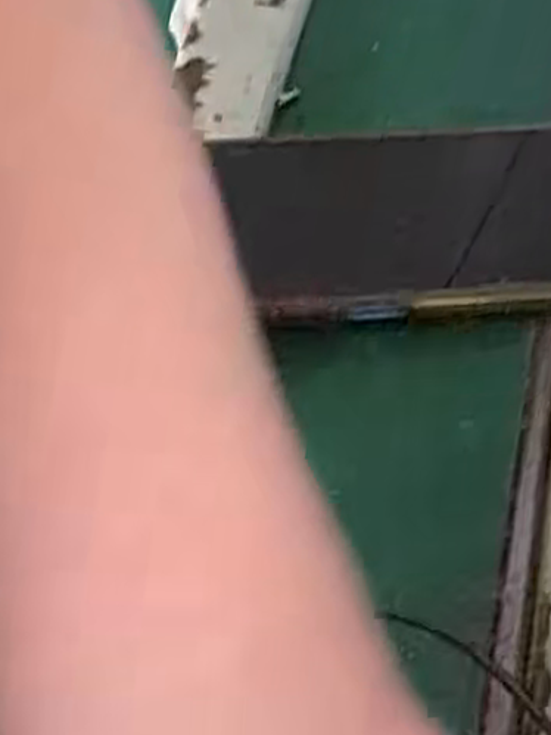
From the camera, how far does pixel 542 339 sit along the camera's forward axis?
1.159 feet

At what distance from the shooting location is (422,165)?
0.395m

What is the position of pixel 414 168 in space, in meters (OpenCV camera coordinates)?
(0.047, -0.065, 0.396)

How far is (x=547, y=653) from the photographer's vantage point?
288mm

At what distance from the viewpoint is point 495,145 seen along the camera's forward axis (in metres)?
0.394

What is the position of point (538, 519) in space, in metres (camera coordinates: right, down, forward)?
(0.074, 0.042, 0.314)

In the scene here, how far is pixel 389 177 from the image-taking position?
1.306 ft

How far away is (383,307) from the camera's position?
35.4 centimetres

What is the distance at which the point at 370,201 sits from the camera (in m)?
0.401

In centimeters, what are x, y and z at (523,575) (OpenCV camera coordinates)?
(6.7, 5.6, 30.2)

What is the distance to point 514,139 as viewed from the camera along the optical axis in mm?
393

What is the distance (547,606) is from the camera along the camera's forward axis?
0.967ft
